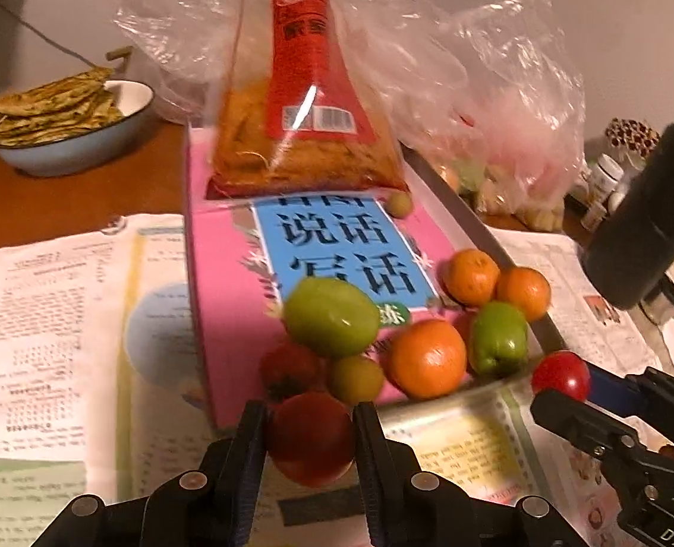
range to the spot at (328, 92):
273 millimetres
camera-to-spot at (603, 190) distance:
495 millimetres
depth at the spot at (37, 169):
247 millimetres
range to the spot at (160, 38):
301 millimetres
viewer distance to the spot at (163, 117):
368 millimetres
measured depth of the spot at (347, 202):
314 millimetres
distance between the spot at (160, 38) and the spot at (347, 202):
275 millimetres
